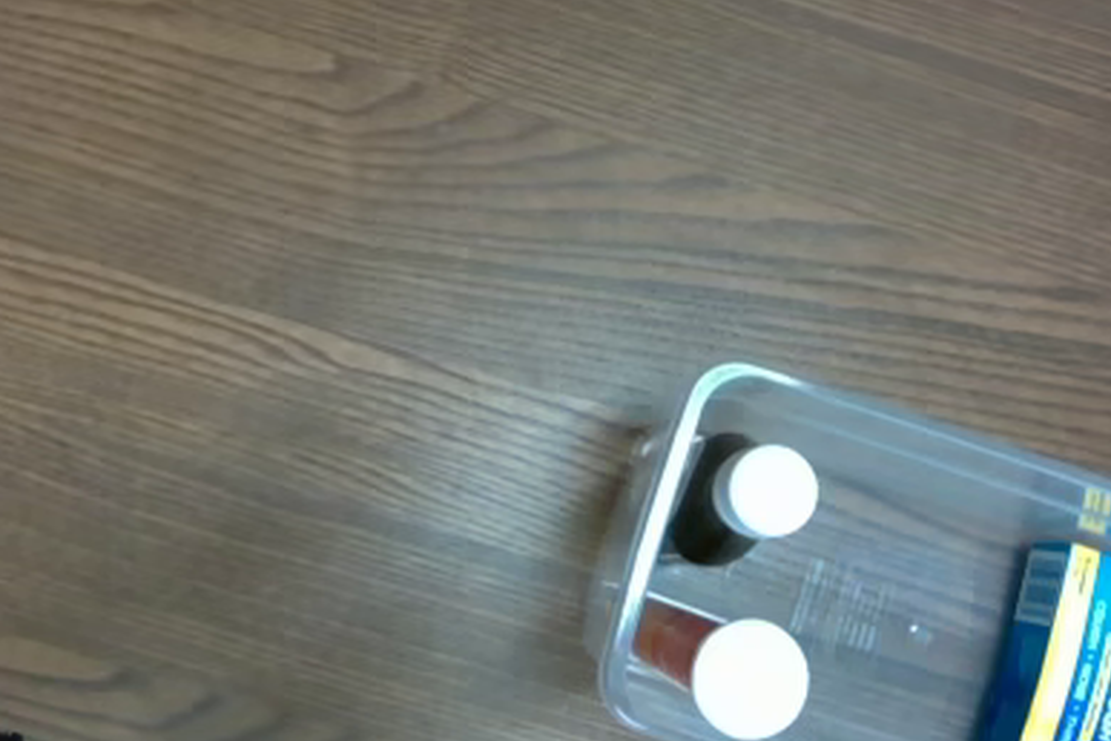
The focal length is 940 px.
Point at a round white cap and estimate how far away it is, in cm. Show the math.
Pixel: (750, 673)
Edges: (750, 621), (750, 739)
Apparent span = 739 - 621 = 118 px
True span: about 3.4 cm
Depth = focal length * true span / apparent span = 940 * 3.4 / 118 = 27.1 cm
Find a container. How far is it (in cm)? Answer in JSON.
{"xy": [885, 581], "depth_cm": 42.3}
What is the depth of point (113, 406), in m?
0.399
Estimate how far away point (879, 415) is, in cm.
42.0
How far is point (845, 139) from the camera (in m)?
0.436
